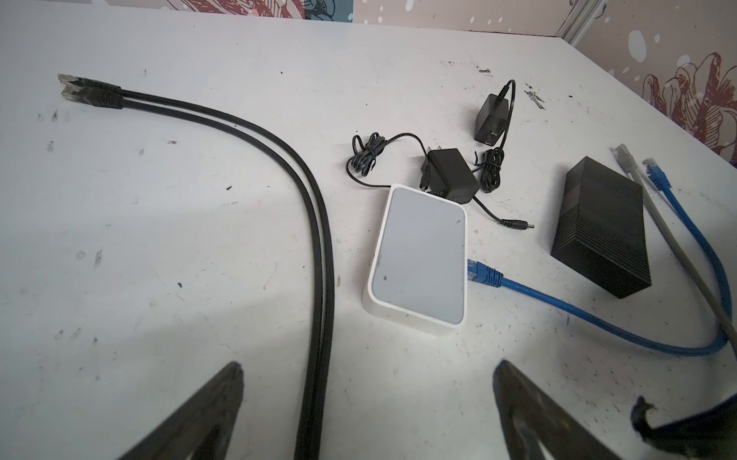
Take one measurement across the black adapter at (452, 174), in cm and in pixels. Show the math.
Real size ≈ 5.4 cm
Edges: (423, 164), (478, 183)
Size in the image = √((478 - 423)² + (183 - 164)²) = 58 px
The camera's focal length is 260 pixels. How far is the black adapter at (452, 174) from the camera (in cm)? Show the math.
Depth = focal length × real size / size in the image = 260 × 5.4 / 58 = 24.2 cm
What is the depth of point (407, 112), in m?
0.33
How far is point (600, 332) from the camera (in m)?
0.21
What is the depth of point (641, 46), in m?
0.55
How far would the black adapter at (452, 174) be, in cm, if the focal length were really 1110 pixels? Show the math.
Depth = focal length × real size / size in the image = 1110 × 5.4 / 58 = 103.3 cm
